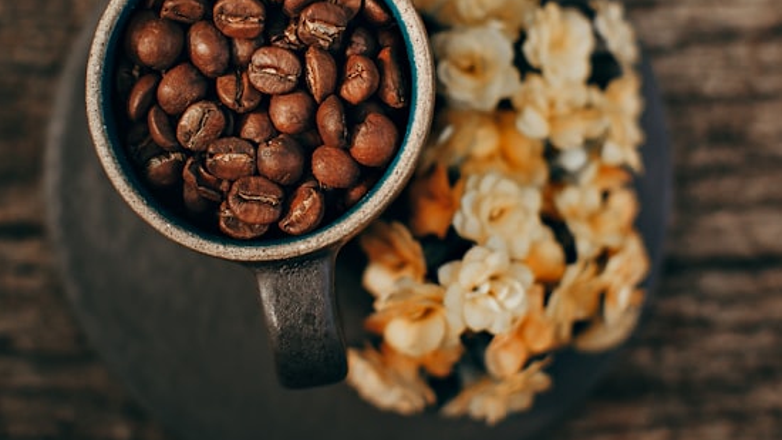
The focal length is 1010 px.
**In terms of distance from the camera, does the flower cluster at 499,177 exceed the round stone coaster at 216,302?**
no

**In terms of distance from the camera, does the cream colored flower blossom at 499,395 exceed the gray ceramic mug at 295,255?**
yes

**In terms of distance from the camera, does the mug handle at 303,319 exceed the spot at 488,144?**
no

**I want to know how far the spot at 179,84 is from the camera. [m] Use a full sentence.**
The spot at 179,84 has a depth from the camera of 0.187 m.

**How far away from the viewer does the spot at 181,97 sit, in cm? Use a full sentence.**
From the viewpoint of this photo, the spot at 181,97 is 18.8 cm away.

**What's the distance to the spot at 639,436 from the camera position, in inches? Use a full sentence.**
The camera is separated from the spot at 639,436 by 13.1 in.

